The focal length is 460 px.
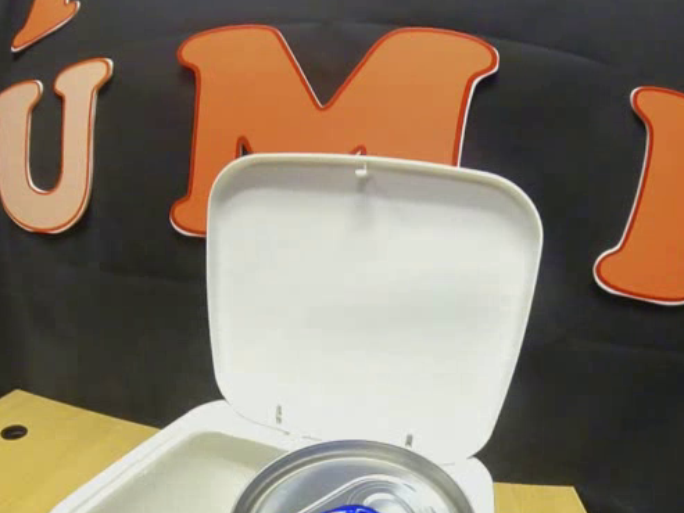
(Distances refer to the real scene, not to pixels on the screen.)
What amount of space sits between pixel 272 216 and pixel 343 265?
0.05 metres

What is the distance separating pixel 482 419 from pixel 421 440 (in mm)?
42

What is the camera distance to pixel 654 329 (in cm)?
43.7

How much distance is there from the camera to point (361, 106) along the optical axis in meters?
0.45

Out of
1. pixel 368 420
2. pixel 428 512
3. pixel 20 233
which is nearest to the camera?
pixel 428 512

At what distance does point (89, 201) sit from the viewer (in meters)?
0.55

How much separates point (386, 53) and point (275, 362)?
0.37m

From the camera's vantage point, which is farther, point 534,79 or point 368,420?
point 534,79

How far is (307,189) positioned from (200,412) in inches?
7.18

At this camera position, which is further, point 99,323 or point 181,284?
point 99,323

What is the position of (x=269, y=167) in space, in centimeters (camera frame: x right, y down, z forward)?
(-4.0, -5.8, 24.3)

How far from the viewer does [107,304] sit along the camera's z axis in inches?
23.57

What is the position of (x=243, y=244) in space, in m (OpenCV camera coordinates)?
(-0.058, -0.009, 0.260)

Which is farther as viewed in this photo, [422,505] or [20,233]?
[20,233]

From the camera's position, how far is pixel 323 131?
18.16 inches

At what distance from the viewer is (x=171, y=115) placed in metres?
0.49

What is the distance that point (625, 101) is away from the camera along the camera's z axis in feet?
1.26

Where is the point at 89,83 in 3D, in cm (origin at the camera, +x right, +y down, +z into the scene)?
(-34.3, -30.0, 50.5)

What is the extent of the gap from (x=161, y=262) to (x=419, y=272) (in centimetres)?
42.8

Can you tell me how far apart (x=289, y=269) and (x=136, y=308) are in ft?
1.41

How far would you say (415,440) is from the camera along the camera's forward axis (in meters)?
0.24

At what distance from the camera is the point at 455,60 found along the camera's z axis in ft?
1.36

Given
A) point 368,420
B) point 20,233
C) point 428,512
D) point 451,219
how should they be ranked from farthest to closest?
point 20,233 → point 368,420 → point 451,219 → point 428,512
